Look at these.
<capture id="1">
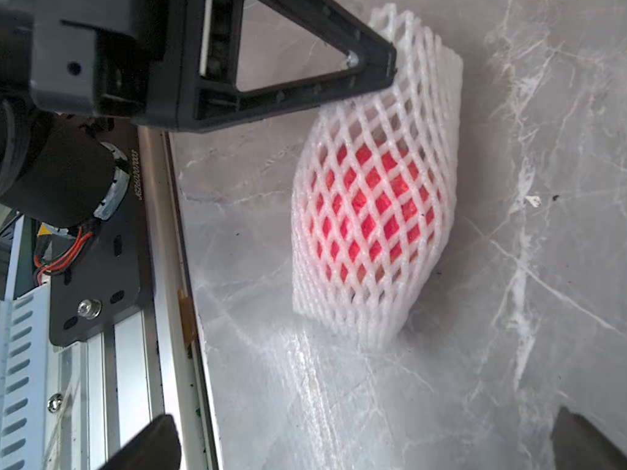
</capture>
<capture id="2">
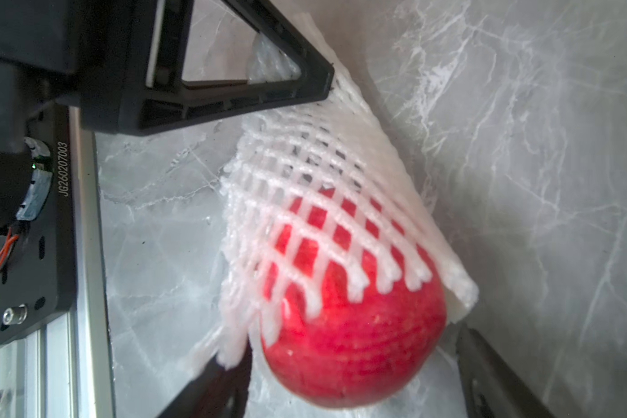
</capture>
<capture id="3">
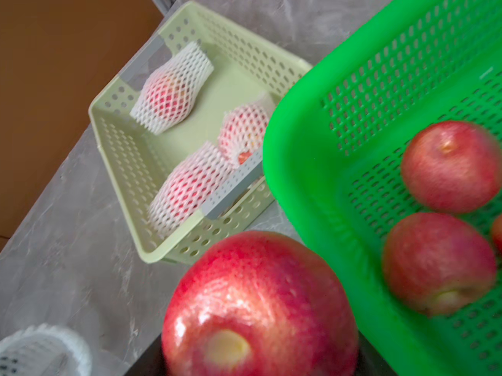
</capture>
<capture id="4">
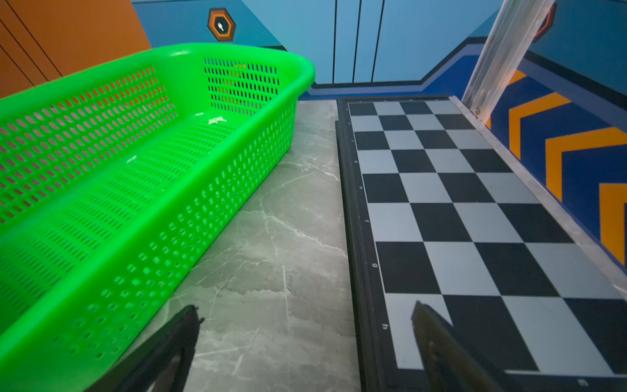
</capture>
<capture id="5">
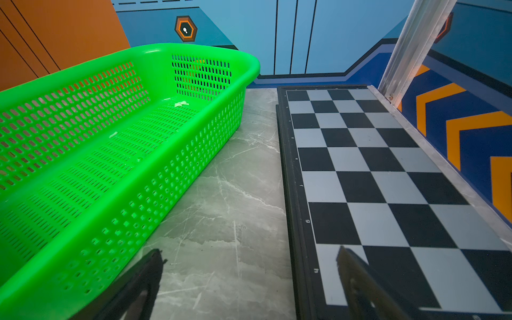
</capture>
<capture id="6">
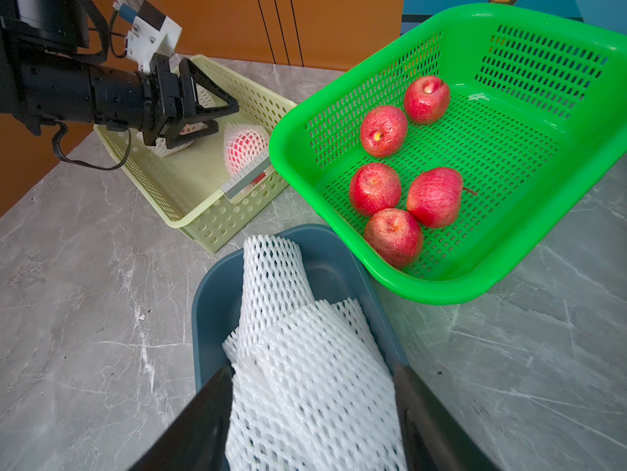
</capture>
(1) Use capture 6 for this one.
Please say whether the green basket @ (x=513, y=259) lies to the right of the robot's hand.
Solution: yes
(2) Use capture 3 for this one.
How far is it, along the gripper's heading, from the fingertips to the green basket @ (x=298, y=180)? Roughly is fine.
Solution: Measured along the approach axis, the fingertips are short of the green basket @ (x=298, y=180) by 0.11 m.
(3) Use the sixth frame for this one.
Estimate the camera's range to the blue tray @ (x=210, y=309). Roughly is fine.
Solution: The blue tray @ (x=210, y=309) is at a depth of 0.27 m.
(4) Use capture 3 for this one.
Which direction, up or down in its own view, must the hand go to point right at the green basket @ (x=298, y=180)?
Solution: To point right at the green basket @ (x=298, y=180), the image-frame shift for the gripper is up.
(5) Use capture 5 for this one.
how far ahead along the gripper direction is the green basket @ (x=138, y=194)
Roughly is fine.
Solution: For the fingertips to be even with the green basket @ (x=138, y=194), the arm must advance 0.06 m.
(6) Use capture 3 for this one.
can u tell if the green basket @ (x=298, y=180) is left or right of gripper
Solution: Measured against the claw, the green basket @ (x=298, y=180) lies right.
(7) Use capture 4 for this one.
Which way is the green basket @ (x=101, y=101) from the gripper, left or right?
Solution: To bring the tool in line with the green basket @ (x=101, y=101), nudge it left.
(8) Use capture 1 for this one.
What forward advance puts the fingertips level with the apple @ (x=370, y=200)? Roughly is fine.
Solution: The forward offset of the apple @ (x=370, y=200) from the gripper's fingertips along the gripper's axis is 0.09 m.
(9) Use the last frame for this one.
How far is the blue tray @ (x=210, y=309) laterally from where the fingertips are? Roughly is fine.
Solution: The left/right displacement of the blue tray @ (x=210, y=309) relative to the tool tip is 0.11 m left.
